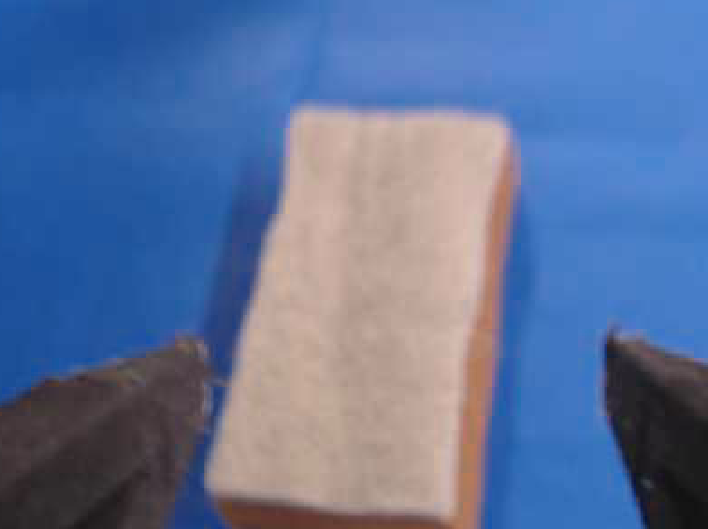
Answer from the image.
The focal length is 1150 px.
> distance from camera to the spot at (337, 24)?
34.6 cm
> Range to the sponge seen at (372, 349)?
23.9 cm
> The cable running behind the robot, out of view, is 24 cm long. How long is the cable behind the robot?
24 cm
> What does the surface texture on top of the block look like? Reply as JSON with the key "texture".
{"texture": "fuzzy, like felt"}
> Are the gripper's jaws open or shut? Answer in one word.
Open
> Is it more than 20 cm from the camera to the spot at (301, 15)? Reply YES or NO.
YES
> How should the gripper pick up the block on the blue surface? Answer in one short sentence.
Line the jaws up with its two long sides and close them gently.
